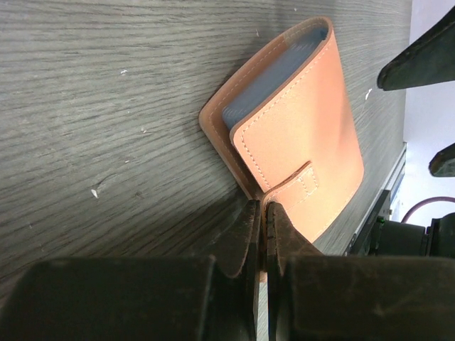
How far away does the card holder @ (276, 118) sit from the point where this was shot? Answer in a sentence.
From where the picture was taken, the card holder is about 123 mm away.

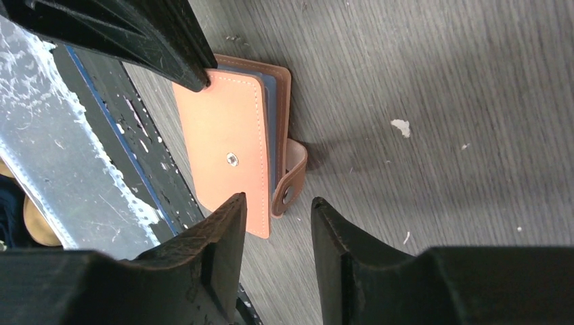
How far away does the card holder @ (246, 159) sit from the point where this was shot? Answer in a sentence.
From where the picture was taken, the card holder is about 163 mm away.

